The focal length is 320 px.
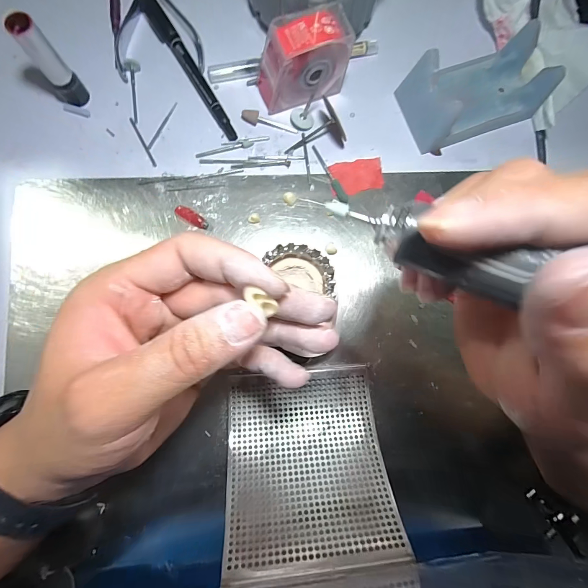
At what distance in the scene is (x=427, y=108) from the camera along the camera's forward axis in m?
0.241

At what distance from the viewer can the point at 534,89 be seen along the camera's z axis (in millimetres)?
249

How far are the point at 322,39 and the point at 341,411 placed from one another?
25.1 centimetres

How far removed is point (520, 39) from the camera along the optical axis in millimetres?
248

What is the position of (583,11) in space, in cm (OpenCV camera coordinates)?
(26.5, -25.9, 28.9)

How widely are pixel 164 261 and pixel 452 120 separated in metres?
0.227

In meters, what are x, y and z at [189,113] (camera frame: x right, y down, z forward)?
(-0.083, -0.143, 0.251)

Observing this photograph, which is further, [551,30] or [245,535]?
[551,30]

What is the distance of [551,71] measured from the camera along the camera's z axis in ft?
0.779

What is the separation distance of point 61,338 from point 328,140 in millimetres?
229

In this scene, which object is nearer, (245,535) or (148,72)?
(245,535)

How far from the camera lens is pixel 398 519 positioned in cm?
17.8

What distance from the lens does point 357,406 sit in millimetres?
219

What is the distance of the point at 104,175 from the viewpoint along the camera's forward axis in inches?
9.40

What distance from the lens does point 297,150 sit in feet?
0.828

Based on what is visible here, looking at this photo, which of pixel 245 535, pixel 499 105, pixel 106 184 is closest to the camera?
pixel 245 535

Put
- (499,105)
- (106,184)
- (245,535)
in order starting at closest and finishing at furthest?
(245,535), (106,184), (499,105)

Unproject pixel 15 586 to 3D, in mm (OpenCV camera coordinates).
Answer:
(-150, 157, 170)

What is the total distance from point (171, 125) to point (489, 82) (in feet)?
0.872

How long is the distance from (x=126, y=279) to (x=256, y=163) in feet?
0.526

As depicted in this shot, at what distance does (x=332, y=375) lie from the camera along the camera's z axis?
0.738ft

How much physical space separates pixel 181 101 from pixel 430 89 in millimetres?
191

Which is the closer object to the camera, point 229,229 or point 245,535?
point 245,535
